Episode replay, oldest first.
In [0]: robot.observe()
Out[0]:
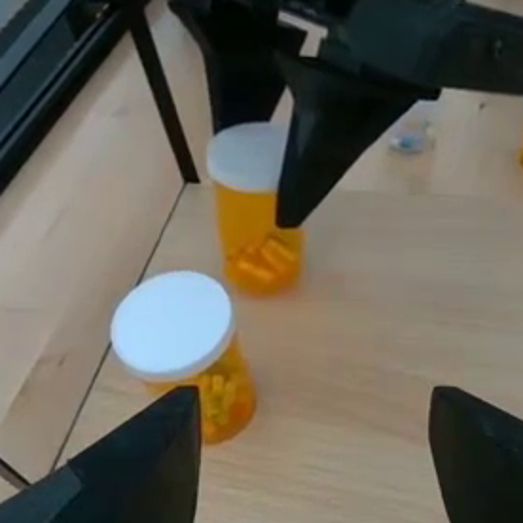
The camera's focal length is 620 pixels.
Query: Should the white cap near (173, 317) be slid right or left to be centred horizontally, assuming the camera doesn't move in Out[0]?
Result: right
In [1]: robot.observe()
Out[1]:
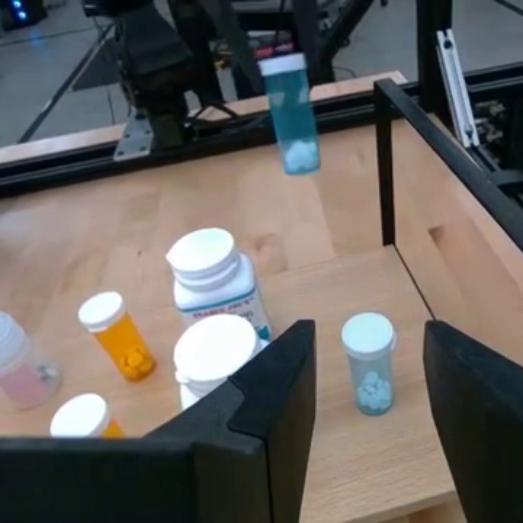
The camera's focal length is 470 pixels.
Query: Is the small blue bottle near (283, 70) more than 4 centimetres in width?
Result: No.
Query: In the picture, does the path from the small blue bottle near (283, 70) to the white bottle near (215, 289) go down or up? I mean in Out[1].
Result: down
